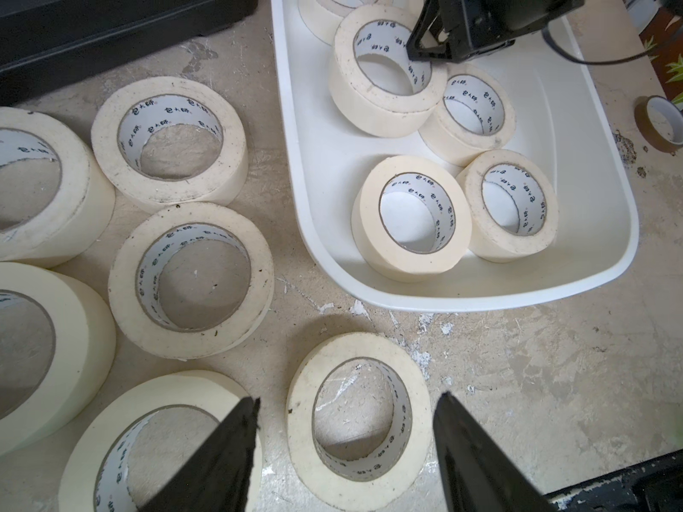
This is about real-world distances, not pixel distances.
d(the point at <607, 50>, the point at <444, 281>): 55.5 cm
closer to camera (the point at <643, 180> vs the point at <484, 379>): The point at <484, 379>
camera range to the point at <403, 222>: 30.7 cm
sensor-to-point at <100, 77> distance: 28.6 cm
